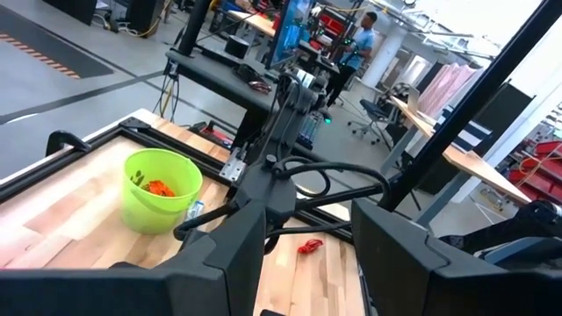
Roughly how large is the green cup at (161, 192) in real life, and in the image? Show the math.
Physical size ≈ 16.8 cm
Endpoints: (158, 233), (165, 150)
Apparent size = √((165 - 158)² + (233 - 150)²) = 83 px
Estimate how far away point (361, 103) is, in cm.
536.2
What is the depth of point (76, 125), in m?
1.987
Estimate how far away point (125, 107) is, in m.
2.453
